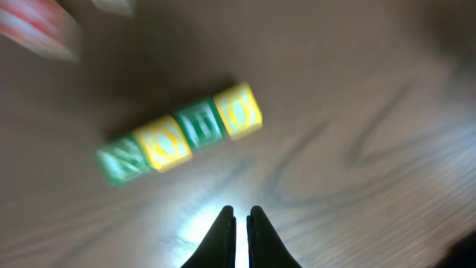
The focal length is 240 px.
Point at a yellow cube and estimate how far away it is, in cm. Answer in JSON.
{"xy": [235, 101], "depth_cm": 18.4}
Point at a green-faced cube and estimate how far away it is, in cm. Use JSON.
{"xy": [197, 116], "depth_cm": 17.9}
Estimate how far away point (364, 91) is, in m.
0.242
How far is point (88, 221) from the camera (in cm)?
19.4
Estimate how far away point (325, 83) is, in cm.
23.3
